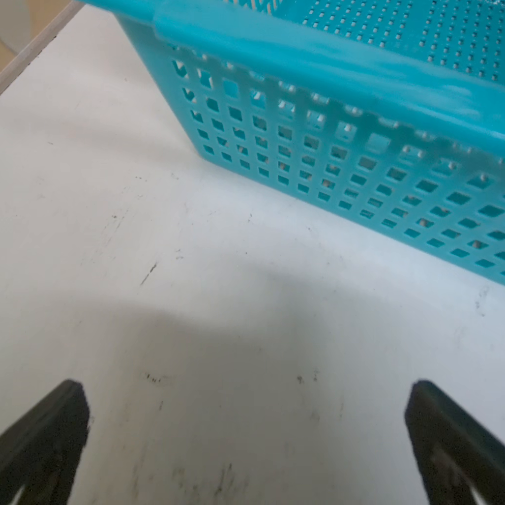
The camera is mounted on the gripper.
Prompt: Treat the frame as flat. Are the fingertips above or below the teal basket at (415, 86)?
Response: below

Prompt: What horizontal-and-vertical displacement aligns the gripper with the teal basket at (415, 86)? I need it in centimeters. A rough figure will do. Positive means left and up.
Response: -4, 8

